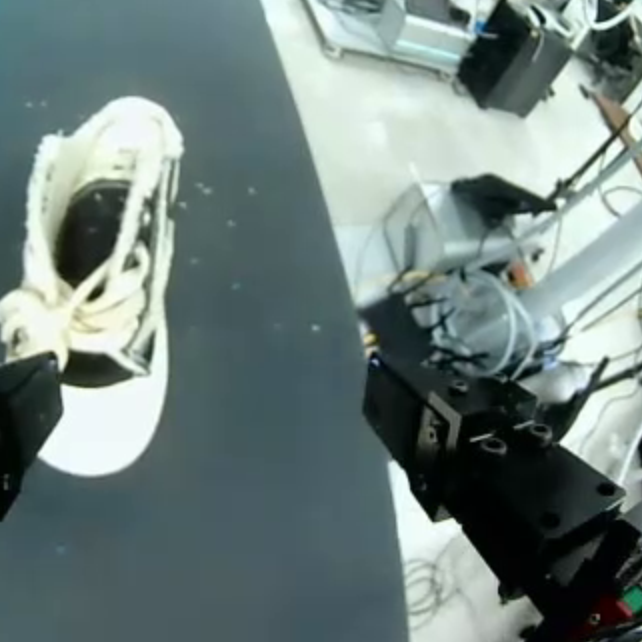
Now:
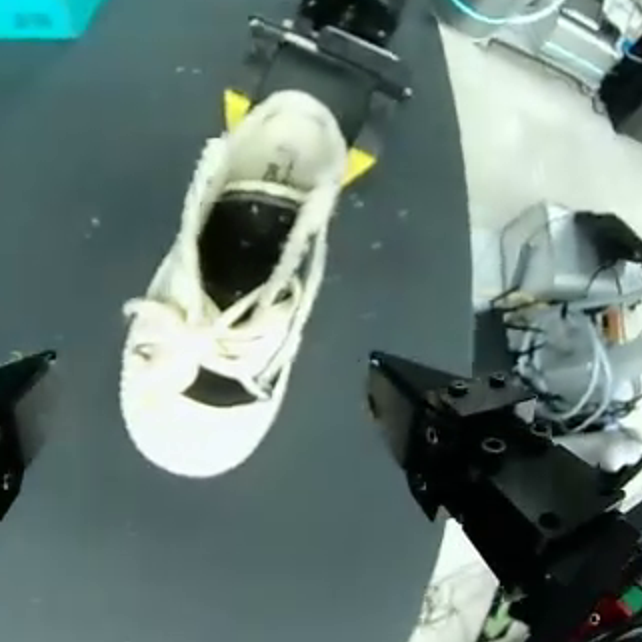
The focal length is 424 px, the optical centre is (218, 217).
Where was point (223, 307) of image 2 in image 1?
[76, 285]
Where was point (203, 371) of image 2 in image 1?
[71, 352]
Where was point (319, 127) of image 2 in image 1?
[156, 124]
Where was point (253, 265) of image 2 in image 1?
[101, 245]
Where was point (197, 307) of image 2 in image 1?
[53, 289]
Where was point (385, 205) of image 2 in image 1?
[235, 189]
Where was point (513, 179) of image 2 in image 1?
[385, 173]
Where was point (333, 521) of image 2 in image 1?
[262, 496]
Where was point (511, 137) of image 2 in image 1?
[376, 135]
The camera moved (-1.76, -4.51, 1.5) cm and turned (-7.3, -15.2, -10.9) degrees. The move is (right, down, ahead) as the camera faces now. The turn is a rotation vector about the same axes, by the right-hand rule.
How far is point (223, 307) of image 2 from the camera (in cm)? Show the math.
Same point in image 1: (76, 285)
Lens distortion: too large to triangulate
Depth ≈ 20.9 cm
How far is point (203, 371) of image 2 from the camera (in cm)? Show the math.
Same point in image 1: (71, 352)
Lens distortion: too large to triangulate
Depth ≈ 20.3 cm
